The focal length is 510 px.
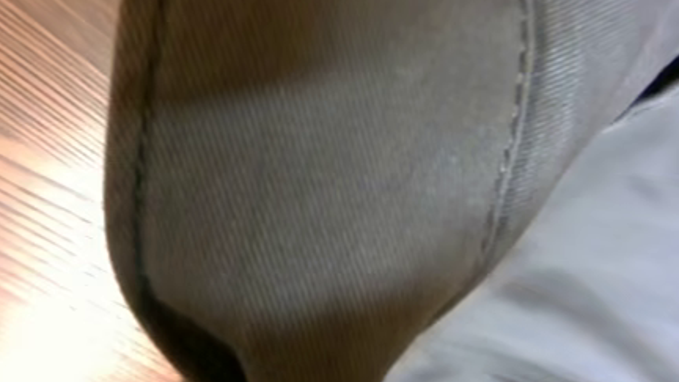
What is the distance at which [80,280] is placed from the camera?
0.25 metres

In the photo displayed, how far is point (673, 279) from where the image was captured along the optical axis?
0.937ft

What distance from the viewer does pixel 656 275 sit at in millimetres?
284

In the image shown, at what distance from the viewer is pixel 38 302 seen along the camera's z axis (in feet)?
0.84

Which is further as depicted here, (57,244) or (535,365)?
(535,365)

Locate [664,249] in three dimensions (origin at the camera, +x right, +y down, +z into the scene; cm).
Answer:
(16.4, 2.9, 27.7)

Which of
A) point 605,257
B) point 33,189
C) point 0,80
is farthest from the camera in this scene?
point 605,257

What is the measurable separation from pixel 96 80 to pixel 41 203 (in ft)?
0.23

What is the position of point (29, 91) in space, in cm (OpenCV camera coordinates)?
(-13.2, -4.2, 20.1)

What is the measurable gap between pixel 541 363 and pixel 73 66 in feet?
0.92

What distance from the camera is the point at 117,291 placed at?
256 mm

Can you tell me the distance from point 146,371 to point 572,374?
0.24 m

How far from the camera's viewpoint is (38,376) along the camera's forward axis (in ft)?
0.92

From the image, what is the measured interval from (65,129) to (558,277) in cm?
24.9

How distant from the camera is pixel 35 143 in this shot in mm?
213

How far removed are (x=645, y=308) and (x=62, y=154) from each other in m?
0.30

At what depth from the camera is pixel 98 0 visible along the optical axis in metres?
0.19

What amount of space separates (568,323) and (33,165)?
279 mm

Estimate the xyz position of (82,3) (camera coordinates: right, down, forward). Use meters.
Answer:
(-0.102, -0.074, 0.188)

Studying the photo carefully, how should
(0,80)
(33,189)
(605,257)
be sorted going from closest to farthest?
1. (0,80)
2. (33,189)
3. (605,257)

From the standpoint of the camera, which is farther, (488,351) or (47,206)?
(488,351)

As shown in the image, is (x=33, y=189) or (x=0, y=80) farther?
(x=33, y=189)

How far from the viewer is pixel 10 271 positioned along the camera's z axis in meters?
0.24
